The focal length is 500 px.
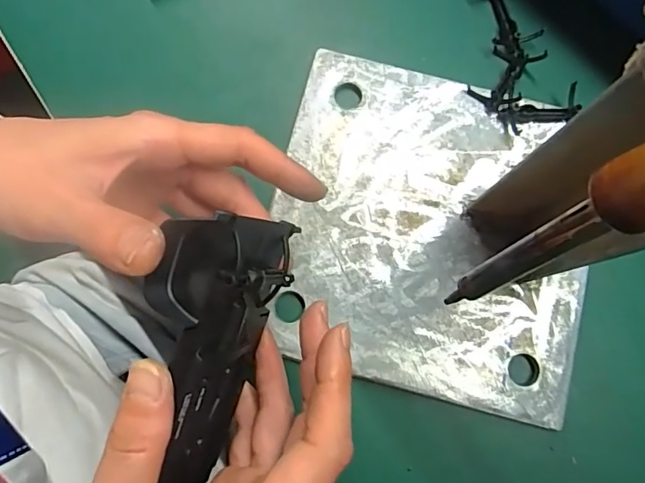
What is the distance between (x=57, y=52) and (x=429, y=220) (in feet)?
0.885

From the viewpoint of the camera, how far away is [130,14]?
1.113ft

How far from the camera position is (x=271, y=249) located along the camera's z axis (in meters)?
0.230

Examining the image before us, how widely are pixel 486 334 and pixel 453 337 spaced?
2.0cm

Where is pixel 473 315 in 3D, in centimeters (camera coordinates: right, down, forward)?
(9.0, 4.4, 29.3)

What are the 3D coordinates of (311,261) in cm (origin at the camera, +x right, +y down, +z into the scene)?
(-0.7, 1.2, 29.9)

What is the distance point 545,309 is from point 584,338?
0.512ft

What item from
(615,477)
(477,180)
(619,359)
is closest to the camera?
(477,180)

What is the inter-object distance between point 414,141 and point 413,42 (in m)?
0.080

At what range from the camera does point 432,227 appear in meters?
0.303

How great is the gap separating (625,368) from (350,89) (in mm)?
303

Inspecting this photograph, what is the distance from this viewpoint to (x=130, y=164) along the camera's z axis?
0.217m

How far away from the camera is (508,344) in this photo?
0.290 meters

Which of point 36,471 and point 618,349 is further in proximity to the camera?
point 618,349

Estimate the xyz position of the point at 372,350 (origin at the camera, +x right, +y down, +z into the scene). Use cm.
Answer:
(2.9, 6.4, 28.9)

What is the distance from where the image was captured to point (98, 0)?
1.121 ft

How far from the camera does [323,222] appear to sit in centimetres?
30.4

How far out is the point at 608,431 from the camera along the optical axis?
0.376 m

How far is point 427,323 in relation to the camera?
29.2cm

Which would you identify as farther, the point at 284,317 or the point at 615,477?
the point at 615,477

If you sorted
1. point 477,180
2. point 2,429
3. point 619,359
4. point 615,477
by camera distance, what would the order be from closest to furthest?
point 2,429 < point 477,180 < point 615,477 < point 619,359

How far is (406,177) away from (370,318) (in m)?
0.091

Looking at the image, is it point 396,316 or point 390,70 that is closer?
point 396,316
